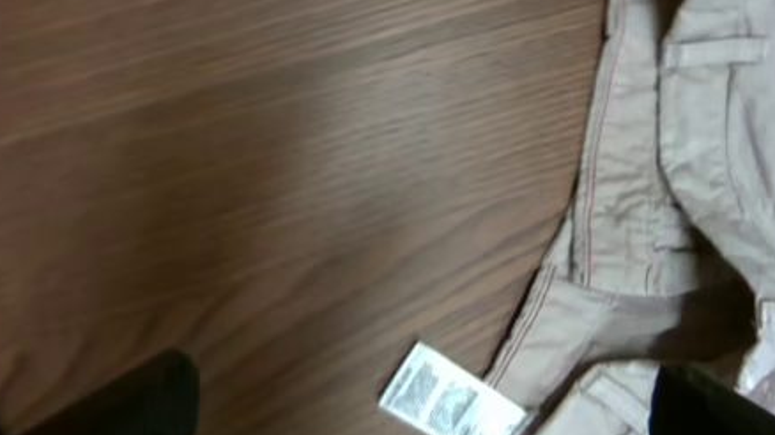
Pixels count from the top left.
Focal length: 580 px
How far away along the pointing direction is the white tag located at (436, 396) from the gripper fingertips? 142 mm.
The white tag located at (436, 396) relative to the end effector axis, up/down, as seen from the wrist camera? 155 mm down.
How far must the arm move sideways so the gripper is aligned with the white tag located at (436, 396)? 4 mm right.
